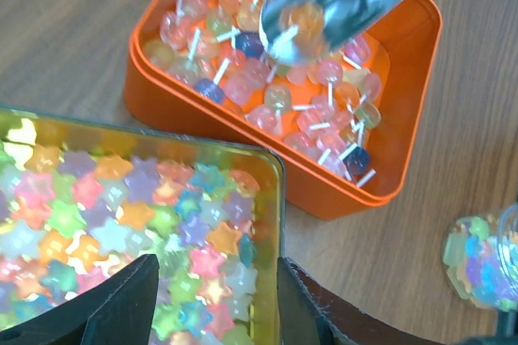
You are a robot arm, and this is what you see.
How far away along the pointing direction is the shiny metal scoop from the gripper fingertips, in centimeters? Format: JSON
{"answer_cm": 14.8}

In the approach direction, what's the distance between the fingertips and the orange tray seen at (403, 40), in centimeters? Format: JSON
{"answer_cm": 23.3}

Should you shift left or right to be lined up with the shiny metal scoop? Format: JSON
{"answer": "right"}

